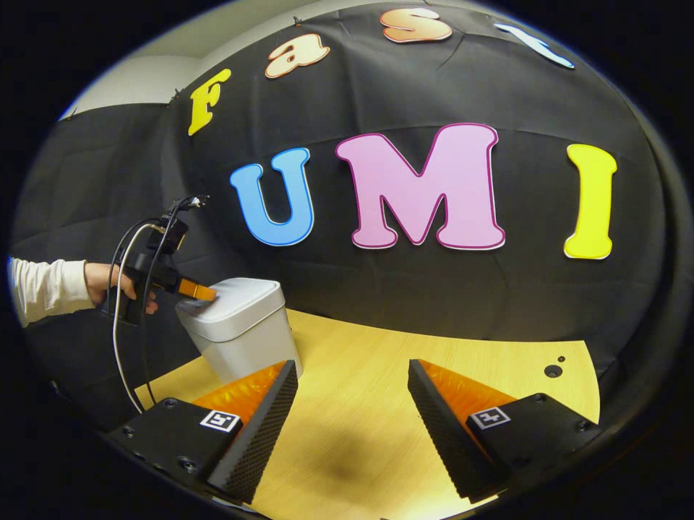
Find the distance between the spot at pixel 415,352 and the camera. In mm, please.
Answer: 594 millimeters
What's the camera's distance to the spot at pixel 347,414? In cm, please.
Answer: 41.4 centimeters
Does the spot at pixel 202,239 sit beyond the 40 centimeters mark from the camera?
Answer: Yes
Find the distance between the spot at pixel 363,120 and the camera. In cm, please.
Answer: 45.7 centimeters
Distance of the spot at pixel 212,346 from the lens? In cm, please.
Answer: 37.3 centimeters
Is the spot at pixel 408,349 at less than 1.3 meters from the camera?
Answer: Yes
